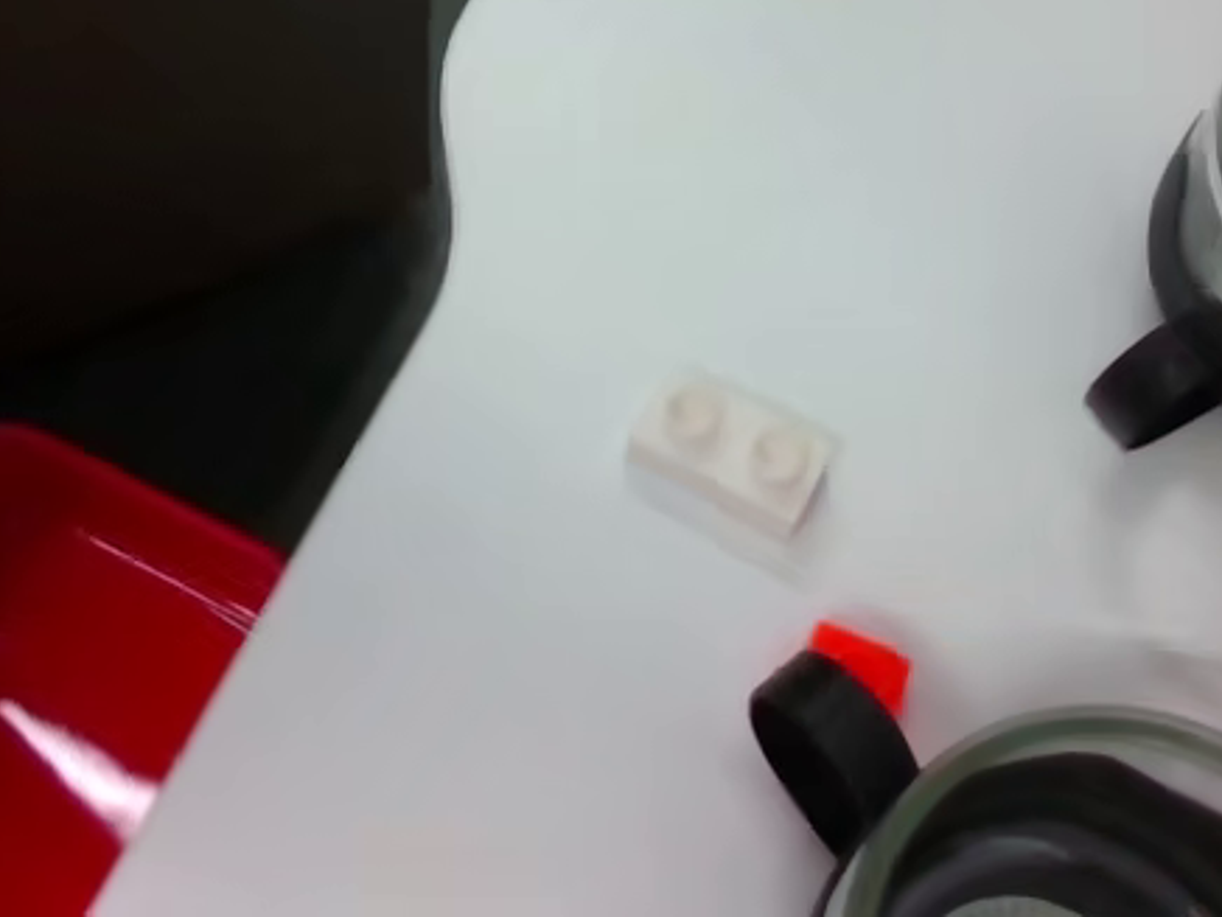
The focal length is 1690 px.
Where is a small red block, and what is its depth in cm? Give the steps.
Position in the image: (878, 657)
Edge pixels: (820, 622), (903, 689)
Apparent size = √((903 - 820)² + (689 - 622)²) = 107 px
Physical size ≈ 1.6 cm
Depth = focal length · physical size / apparent size = 1690 · 1.6 / 107 = 25.3 cm
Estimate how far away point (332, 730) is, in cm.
26.4
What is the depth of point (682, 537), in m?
0.281
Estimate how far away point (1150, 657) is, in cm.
27.5
